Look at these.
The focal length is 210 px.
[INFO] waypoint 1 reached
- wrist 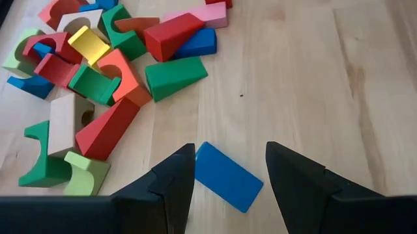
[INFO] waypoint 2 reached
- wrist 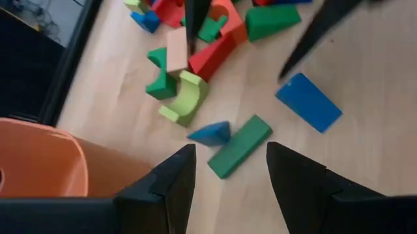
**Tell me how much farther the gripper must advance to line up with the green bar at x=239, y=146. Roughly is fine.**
10 cm.

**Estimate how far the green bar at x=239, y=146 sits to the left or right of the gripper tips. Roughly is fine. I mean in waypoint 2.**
2 cm right.

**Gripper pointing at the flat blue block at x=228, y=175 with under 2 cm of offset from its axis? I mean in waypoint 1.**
No.

